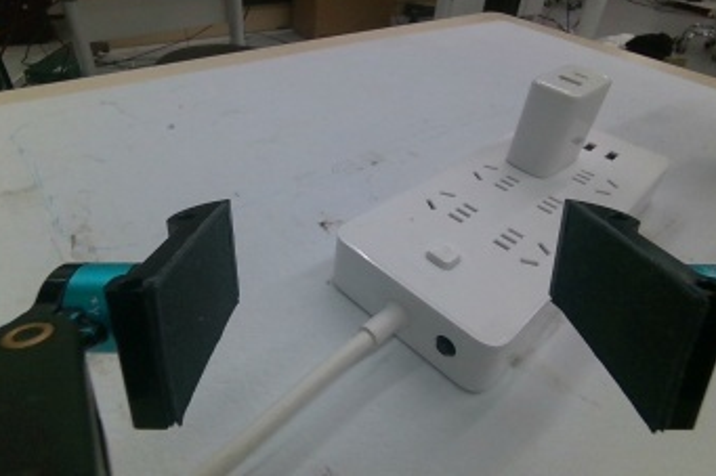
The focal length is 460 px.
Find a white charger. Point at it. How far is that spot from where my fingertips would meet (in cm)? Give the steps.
Where the fingertips would meet: at (394, 254), depth: about 11.4 cm
White charger: at (565, 93), depth: about 22.6 cm
Forward = object depth - fingertip depth = 22.6 - 11.4 = 11.2 cm
Right of the fingertips: about 9.5 cm
Down from the fingertips: about -7.3 cm
Straight-line distance = sqrt(forward^2 + right^2 + down^2) = sqrt(11.2^2 + 9.5^2 + (-7.3)^2) = 16.4 cm
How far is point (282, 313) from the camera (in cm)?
20.2
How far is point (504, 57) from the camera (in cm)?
51.4
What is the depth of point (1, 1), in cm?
202.7
